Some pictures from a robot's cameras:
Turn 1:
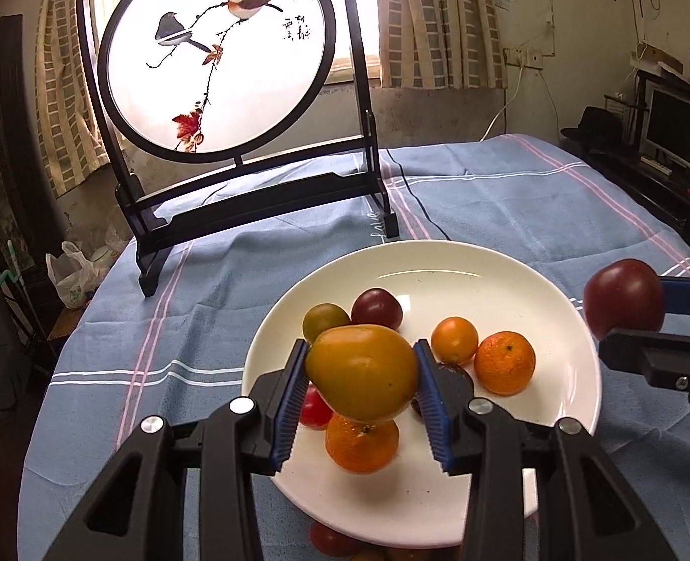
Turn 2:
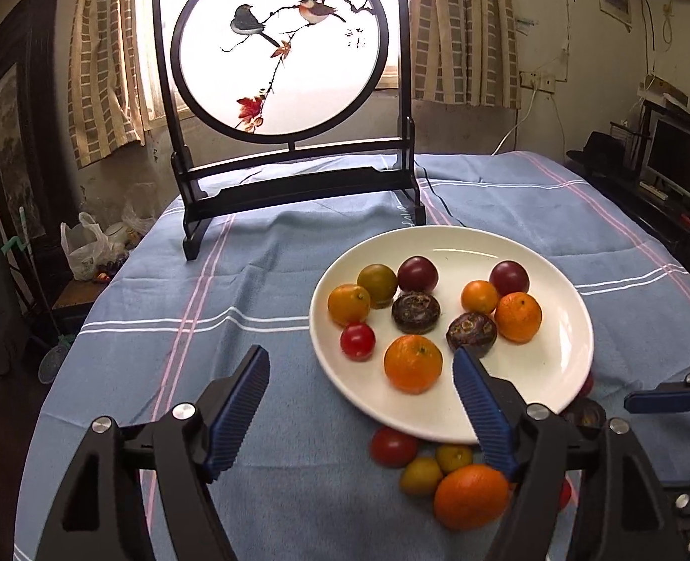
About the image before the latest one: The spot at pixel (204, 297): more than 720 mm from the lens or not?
no
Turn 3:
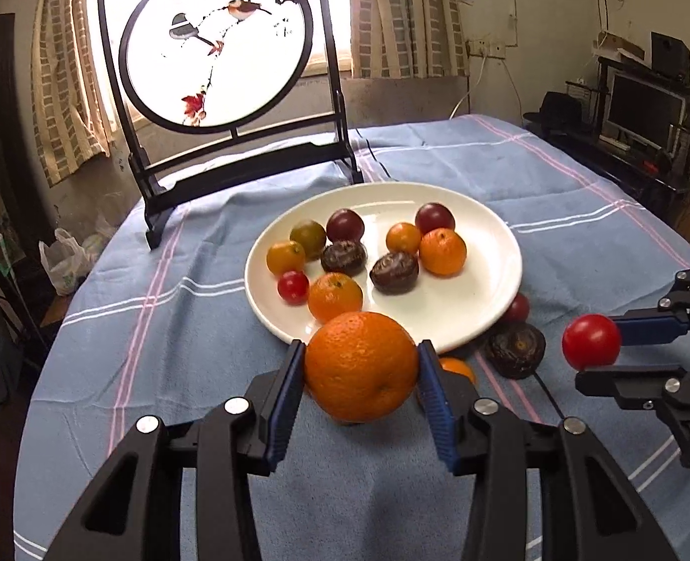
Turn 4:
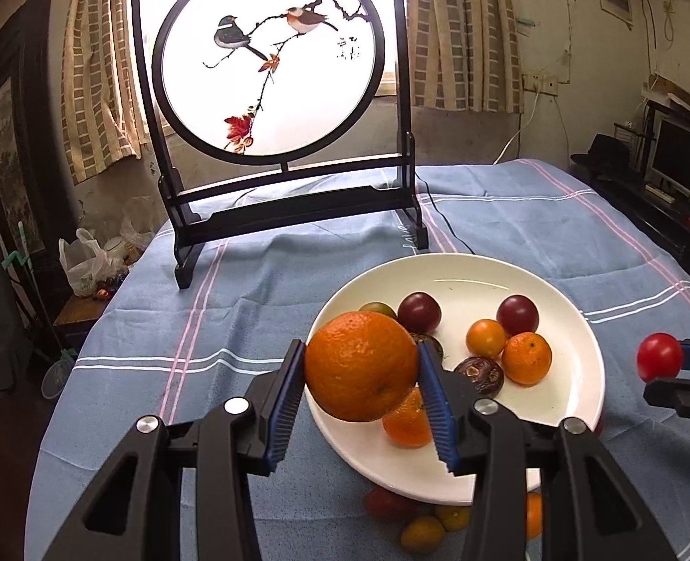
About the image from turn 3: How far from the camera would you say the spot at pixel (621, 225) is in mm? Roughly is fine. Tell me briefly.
That's 290 mm.
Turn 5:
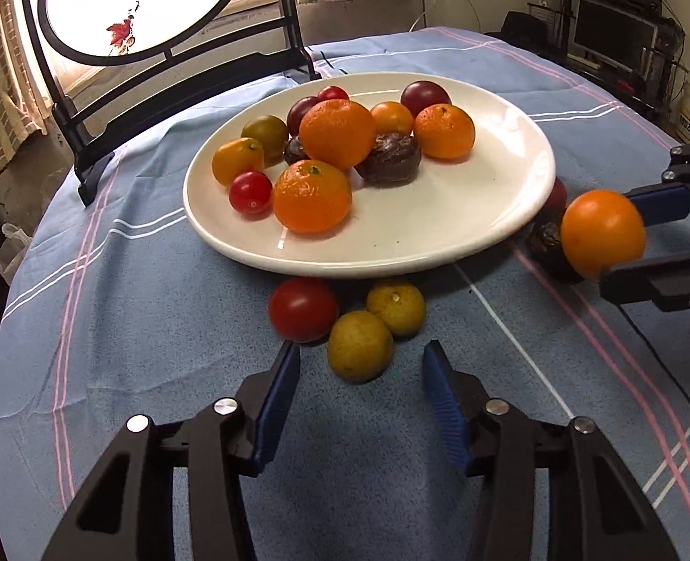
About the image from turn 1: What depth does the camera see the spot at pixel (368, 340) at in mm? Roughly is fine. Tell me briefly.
Roughly 103 mm.
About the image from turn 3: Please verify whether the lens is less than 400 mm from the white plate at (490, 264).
yes
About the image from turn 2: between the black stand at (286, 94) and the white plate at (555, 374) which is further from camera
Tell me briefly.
The black stand sits farther back.
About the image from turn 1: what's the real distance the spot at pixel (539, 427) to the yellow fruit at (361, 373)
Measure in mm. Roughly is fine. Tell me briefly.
It comes to 58 mm.
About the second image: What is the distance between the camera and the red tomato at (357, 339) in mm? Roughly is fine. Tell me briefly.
Depth: 236 mm.
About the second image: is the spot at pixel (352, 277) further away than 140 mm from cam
yes
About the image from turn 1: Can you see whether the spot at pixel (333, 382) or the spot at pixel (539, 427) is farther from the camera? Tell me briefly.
I'd go with the spot at pixel (333, 382).
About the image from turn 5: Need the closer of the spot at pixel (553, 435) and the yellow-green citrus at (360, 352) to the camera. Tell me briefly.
Pretty sure it's the spot at pixel (553, 435).
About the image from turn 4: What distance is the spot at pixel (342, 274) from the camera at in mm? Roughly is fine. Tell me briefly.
Its depth is about 377 mm.
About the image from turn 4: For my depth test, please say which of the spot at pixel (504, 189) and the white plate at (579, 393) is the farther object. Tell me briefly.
Farther: the spot at pixel (504, 189)
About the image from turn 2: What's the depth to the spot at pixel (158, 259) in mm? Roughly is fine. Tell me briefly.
Its depth is about 396 mm.
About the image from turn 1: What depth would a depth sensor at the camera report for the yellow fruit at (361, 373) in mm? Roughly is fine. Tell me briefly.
That's 96 mm.
